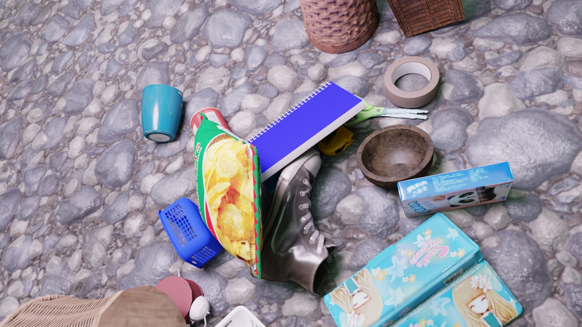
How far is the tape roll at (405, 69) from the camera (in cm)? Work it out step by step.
Edge pixels: (384, 82), (438, 82)
Actual size ≈ 9.8 cm
Size in pixels = 438 - 384 = 54 px
Focal length ≈ 420 px
Depth = focal length · actual size / size in pixels = 420 · 9.8 / 54 = 76.2 cm
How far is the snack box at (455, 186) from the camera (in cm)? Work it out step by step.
Edge pixels: (400, 200), (513, 179)
Actual size ≈ 17.1 cm
Size in pixels = √((513 - 400)² + (200 - 179)²) = 115 px
Depth = focal length · actual size / size in pixels = 420 · 17.1 / 115 = 62.5 cm
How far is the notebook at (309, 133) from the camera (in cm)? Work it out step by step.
Edge pixels: (261, 174), (362, 99)
Actual size ≈ 22.6 cm
Size in pixels = √((362 - 261)² + (174 - 99)²) = 126 px
Depth = focal length · actual size / size in pixels = 420 · 22.6 / 126 = 75.3 cm
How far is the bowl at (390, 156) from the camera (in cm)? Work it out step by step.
Edge pixels: (356, 156), (433, 156)
Actual size ≈ 12.6 cm
Size in pixels = 433 - 356 = 77 px
Depth = focal length · actual size / size in pixels = 420 · 12.6 / 77 = 68.7 cm
